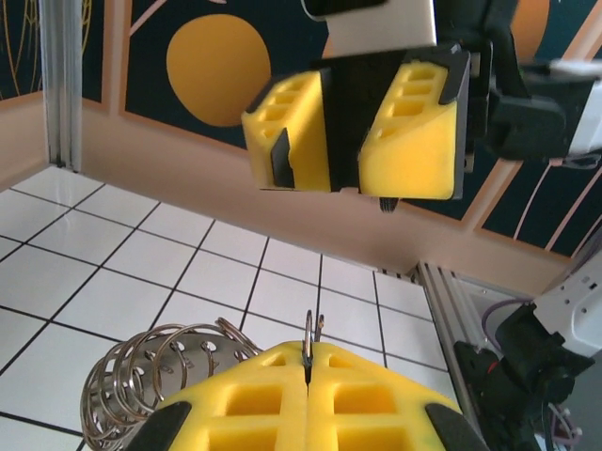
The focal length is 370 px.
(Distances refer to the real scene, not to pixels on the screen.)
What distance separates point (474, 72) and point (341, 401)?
0.530 feet

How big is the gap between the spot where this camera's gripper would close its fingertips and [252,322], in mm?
410

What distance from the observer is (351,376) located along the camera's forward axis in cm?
7.3

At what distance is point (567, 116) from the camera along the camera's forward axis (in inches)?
9.61

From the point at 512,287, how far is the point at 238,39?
71.9 centimetres

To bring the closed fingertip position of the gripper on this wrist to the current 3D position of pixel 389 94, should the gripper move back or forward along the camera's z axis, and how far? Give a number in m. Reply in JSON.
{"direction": "forward", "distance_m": 0.044}

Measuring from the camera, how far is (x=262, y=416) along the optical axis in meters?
0.061

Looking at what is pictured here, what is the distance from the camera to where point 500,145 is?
23.8 centimetres

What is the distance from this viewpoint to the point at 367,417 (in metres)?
0.060

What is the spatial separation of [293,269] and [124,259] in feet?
0.835

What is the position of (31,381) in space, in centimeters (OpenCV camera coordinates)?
(-25.0, 14.4, 34.4)

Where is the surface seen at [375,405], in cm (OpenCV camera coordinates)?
(1.5, 3.5, 7.2)

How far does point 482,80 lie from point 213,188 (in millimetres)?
607

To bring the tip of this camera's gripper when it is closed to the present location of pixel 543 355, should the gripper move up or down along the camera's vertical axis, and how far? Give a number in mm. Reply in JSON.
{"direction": "down", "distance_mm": 107}

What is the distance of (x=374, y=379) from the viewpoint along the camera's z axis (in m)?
0.072

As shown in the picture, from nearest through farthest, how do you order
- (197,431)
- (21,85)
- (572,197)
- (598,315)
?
1. (197,431)
2. (598,315)
3. (21,85)
4. (572,197)

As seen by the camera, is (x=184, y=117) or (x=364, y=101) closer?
(x=364, y=101)

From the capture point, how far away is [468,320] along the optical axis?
0.641 meters

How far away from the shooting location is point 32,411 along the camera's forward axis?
1.066ft

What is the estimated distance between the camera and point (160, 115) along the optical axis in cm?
66.3

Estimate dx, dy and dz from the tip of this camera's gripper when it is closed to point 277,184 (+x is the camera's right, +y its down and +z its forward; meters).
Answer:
(-0.009, -0.050, 0.042)

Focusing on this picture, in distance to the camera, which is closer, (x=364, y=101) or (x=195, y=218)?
(x=364, y=101)

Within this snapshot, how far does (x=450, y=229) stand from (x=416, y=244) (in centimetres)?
7.1

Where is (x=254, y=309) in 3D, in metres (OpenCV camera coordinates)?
(-0.061, 0.112, 0.510)

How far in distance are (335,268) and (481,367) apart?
267 mm

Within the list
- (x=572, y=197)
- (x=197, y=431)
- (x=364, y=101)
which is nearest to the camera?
(x=197, y=431)
